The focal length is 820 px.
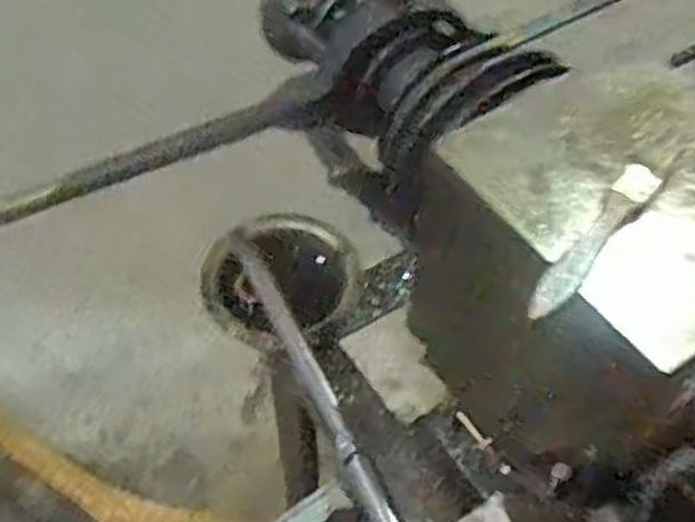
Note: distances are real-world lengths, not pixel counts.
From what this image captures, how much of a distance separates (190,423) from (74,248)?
0.415m

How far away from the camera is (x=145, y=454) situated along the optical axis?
56.98 inches

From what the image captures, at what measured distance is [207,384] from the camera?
60.09 inches

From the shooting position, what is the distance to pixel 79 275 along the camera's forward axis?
1.618 metres

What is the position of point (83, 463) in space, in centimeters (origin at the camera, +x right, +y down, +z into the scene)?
(-46.8, 35.8, 142.7)

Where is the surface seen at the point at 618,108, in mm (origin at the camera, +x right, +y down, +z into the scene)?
(152, -85, 465)

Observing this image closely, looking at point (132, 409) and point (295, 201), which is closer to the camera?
point (132, 409)

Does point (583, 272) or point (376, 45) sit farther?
point (376, 45)

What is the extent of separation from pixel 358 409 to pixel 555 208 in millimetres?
334

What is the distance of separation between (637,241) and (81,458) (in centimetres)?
124.5

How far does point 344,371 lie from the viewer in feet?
2.321

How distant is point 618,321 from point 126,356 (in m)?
1.343

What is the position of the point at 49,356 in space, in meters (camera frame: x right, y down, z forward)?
(-0.597, 0.191, 1.626)

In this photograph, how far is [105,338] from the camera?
64.04 inches

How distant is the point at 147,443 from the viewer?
1.459 m

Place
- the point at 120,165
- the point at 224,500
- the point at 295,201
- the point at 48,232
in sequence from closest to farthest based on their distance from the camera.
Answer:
the point at 120,165
the point at 224,500
the point at 48,232
the point at 295,201

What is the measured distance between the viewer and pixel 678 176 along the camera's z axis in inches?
17.18

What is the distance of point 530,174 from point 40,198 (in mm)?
313

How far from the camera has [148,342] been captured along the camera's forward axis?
1.596m

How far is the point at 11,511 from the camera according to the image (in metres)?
1.372

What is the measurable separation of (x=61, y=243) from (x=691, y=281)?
1360 millimetres

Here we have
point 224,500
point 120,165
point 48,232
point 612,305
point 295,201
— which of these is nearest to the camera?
point 612,305

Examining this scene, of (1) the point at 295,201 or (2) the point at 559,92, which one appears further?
(1) the point at 295,201
